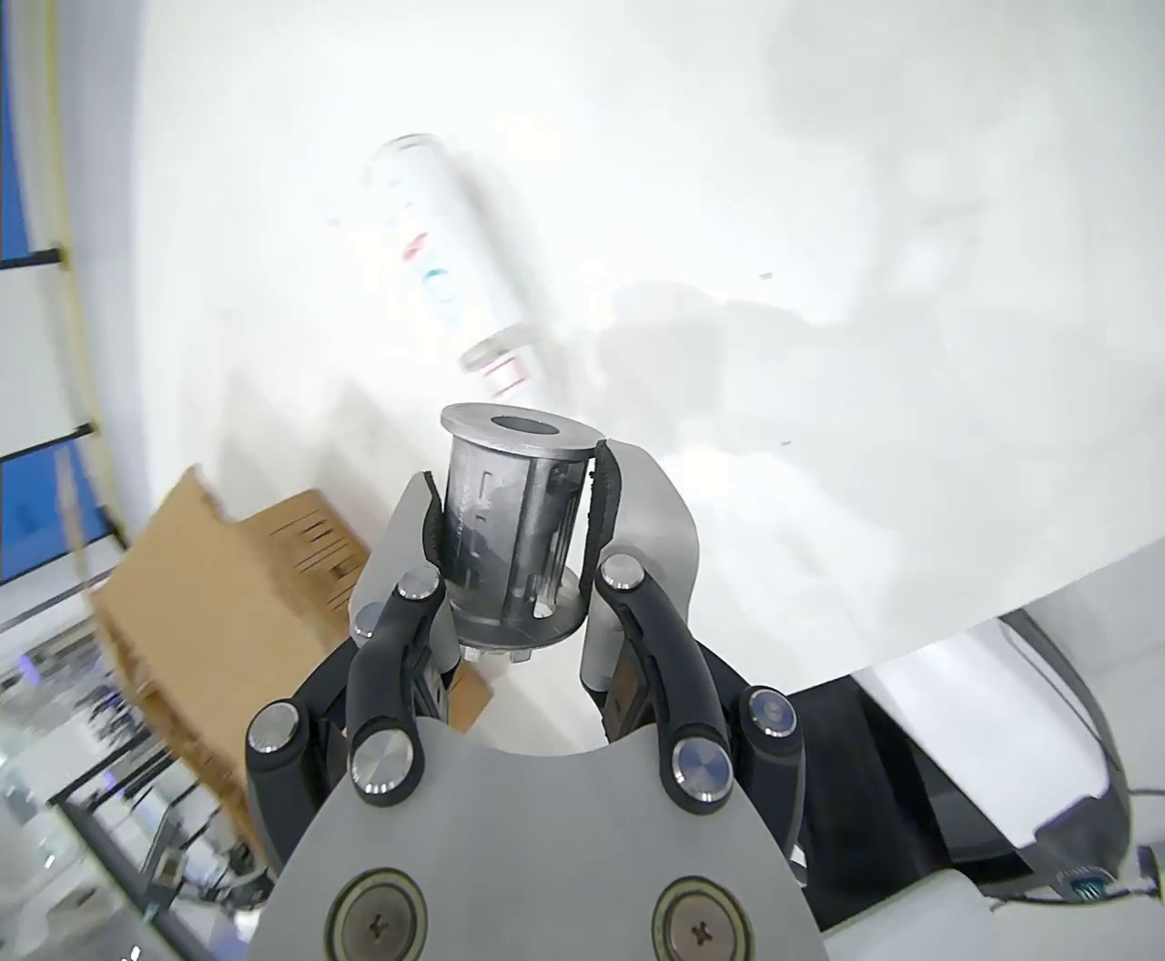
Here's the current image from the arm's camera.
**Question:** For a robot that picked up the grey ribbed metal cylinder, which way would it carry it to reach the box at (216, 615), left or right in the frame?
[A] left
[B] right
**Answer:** [A] left

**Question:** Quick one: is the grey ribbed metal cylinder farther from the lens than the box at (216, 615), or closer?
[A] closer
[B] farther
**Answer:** [A] closer

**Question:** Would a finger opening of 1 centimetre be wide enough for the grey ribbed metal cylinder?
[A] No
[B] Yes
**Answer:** [A] No

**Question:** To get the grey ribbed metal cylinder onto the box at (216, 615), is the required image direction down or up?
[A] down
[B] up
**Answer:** [A] down

